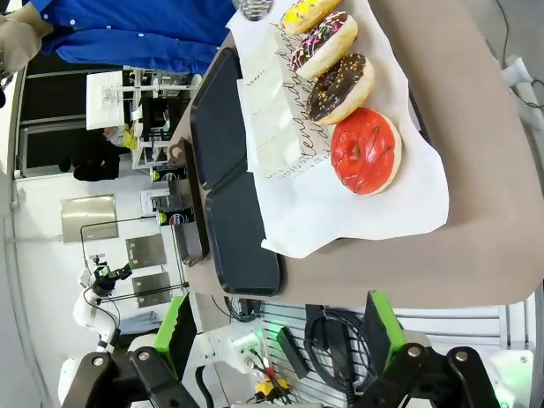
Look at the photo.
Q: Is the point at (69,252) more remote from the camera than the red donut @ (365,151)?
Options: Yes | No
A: Yes
